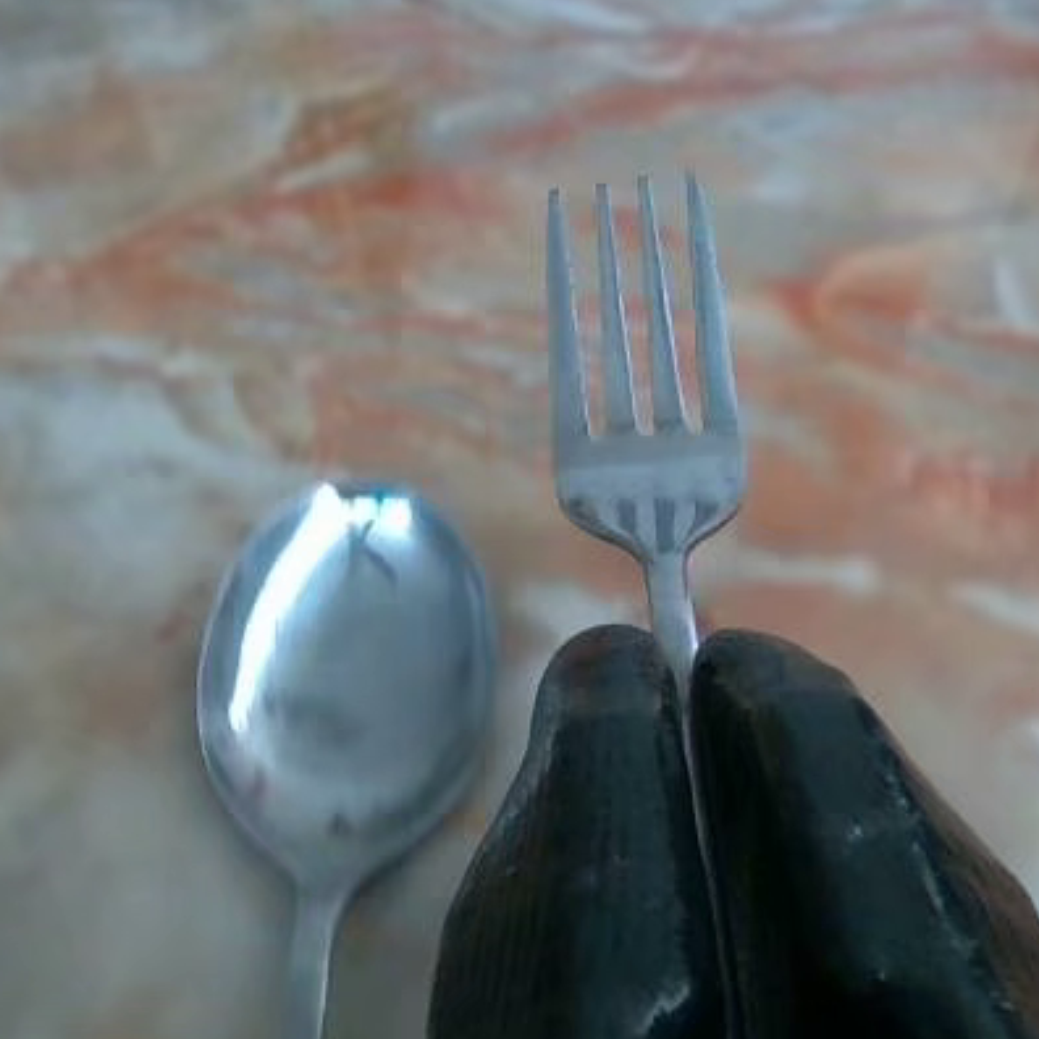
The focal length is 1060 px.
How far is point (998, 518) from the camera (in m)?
0.19
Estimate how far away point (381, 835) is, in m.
0.14
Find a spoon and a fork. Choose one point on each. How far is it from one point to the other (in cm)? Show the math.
Spoon: pixel (345, 675), depth: about 14.0 cm
Fork: pixel (654, 486), depth: about 13.5 cm
Offset in the image plane: about 4.7 cm
Depth offset = 14.0 - 13.5 = 0.5 cm
Total distance = sqrt(offset in the image plane^2 + depth offset^2) = sqrt(4.7^2 + 0.5^2) = 4.7 cm
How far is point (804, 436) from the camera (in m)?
0.20
